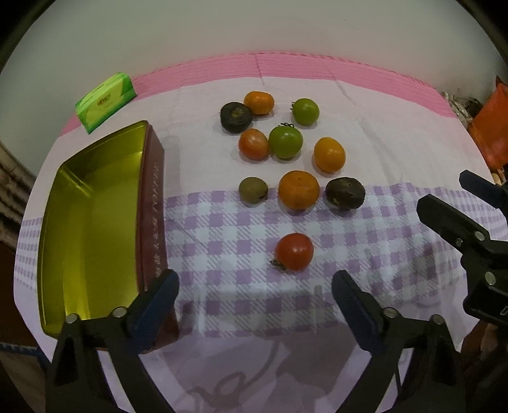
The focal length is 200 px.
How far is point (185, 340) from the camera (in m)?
0.135
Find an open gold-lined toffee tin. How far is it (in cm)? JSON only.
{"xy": [89, 222], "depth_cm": 18.2}
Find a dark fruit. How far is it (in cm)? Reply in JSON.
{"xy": [345, 193], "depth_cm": 16.0}
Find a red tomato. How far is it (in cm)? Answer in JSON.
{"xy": [294, 252], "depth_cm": 14.2}
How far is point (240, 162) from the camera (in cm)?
20.8
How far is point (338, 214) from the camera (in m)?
0.180
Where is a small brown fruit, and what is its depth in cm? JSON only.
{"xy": [253, 191], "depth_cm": 17.3}
